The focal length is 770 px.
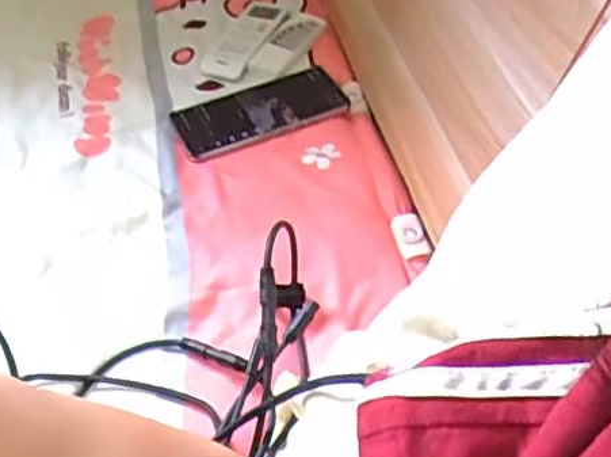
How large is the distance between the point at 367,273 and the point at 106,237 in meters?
0.223

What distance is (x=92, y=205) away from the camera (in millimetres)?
675

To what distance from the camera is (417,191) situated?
2.126ft

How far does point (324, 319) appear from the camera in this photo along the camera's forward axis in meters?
0.569

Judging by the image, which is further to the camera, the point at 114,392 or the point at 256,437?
the point at 114,392

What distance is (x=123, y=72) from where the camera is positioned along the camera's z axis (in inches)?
31.26

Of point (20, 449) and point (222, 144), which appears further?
point (222, 144)

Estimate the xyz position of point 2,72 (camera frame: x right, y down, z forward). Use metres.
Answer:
(-0.326, -0.168, 0.808)

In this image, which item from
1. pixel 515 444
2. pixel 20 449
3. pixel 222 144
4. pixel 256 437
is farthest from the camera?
pixel 222 144

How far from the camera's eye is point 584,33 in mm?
454

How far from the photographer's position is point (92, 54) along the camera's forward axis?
0.822 meters

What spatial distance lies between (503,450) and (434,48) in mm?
412

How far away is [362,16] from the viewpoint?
2.507 feet

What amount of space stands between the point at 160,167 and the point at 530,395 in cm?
48.1

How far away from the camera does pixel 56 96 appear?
77.2 cm

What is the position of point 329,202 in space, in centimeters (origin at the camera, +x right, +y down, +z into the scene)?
(2.0, -2.2, 65.6)

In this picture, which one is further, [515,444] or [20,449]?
[515,444]

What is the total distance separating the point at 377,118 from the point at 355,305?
22.0 centimetres

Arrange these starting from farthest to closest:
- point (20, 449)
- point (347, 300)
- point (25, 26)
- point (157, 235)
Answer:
point (25, 26), point (157, 235), point (347, 300), point (20, 449)

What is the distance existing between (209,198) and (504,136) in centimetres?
25.6

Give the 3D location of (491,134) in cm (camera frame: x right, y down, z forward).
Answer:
(13.0, -6.6, 55.2)

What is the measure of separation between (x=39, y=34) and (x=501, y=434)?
0.747m

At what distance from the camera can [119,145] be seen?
0.729 metres
